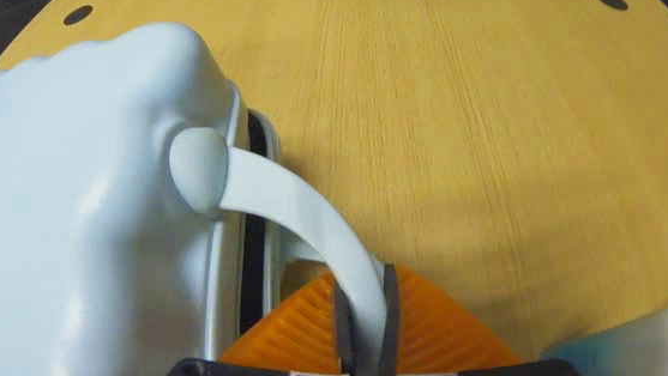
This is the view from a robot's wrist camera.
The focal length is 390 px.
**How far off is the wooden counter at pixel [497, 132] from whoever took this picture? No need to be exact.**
approximately 30 cm

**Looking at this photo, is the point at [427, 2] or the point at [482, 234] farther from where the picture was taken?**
the point at [427, 2]

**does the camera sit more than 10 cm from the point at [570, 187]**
yes

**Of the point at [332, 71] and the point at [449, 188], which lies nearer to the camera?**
the point at [449, 188]

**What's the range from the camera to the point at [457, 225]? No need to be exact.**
approximately 26 cm

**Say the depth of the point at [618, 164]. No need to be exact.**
approximately 27 cm

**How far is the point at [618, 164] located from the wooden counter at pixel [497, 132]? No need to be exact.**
approximately 12 cm

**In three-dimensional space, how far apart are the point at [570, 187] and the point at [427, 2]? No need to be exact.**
approximately 30 cm

